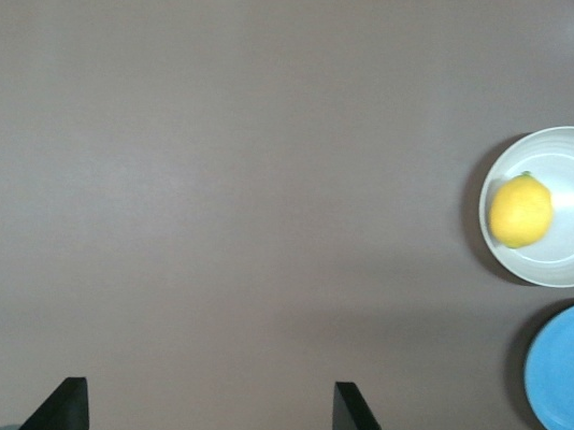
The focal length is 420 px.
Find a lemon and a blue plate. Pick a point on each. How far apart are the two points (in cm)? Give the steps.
Lemon: at (521, 212), depth ≈ 47.2 cm
Blue plate: at (553, 355), depth ≈ 53.4 cm
Offset in the image plane ≈ 19.8 cm
Depth offset = 53.4 − 47.2 = 6.2 cm
Straight-line distance = √(offset in the image plane² + depth offset²) = √(19.8² + 6.2²) = 20.7 cm
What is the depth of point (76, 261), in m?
0.566
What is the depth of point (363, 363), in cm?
55.6
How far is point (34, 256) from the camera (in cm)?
56.8
